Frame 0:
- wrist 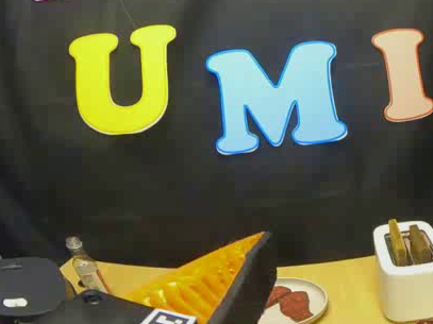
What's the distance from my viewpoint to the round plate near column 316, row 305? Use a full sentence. The photo places the round plate near column 316, row 305 at a depth of 26.0 in.
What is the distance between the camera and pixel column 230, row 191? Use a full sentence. The range from the camera to pixel column 230, row 191 is 39.5 in.
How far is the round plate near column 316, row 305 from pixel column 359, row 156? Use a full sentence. From the round plate near column 316, row 305 to pixel column 359, row 156 it is 20.7 in.
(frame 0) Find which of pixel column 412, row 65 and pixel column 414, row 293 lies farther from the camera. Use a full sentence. In terms of distance to the camera, between pixel column 412, row 65 and pixel column 414, row 293 the larger belongs to pixel column 412, row 65.
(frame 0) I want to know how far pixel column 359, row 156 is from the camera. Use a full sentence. The range from the camera to pixel column 359, row 156 is 37.3 in.
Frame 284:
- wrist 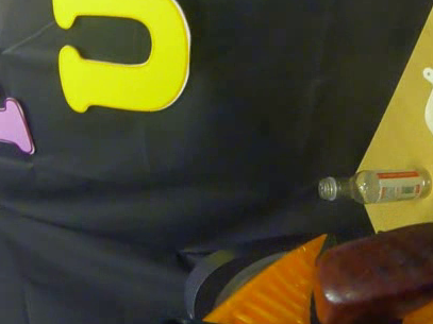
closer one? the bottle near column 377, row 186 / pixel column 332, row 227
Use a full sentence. From the camera's viewpoint, the closer of the bottle near column 377, row 186 and pixel column 332, row 227 is the bottle near column 377, row 186.
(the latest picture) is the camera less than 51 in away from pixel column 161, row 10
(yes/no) yes
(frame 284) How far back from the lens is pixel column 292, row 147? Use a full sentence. Relative to the camera, pixel column 292, row 147 sits at a depth of 32.9 in.
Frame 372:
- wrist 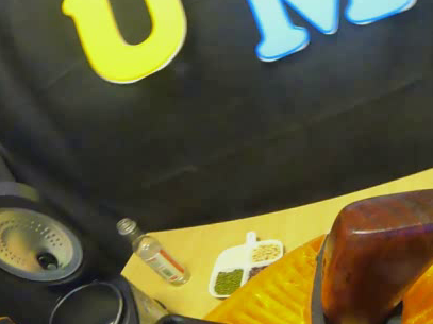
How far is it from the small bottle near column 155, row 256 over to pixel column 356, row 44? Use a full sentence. The distance separating the small bottle near column 155, row 256 and pixel column 356, row 44 is roughly 26.1 in.
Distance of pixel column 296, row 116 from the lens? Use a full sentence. From the lens, pixel column 296, row 116 is about 30.0 in away.
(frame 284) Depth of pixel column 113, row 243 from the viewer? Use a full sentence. The distance between the lens and pixel column 113, row 243 is 46.9 in.
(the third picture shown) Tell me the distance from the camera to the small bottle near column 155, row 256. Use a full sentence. In camera coordinates, the small bottle near column 155, row 256 has a depth of 27.0 in.
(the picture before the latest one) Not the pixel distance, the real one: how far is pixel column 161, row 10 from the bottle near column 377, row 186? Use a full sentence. The direct distance between pixel column 161, row 10 and the bottle near column 377, row 186 works out to 21.7 in.
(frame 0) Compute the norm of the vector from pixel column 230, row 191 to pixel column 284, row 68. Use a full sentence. Pixel column 230, row 191 and pixel column 284, row 68 sit about 17.3 in from each other.
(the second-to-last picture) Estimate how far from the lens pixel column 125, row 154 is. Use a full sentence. As far as I can tell, pixel column 125, row 154 is 36.2 in from the camera.
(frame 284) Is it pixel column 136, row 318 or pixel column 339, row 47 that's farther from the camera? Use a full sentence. Of pixel column 136, row 318 and pixel column 339, row 47, the camera is farther from pixel column 136, row 318.
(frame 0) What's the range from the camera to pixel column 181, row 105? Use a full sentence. Pixel column 181, row 105 appears at a camera distance of 38.6 in.
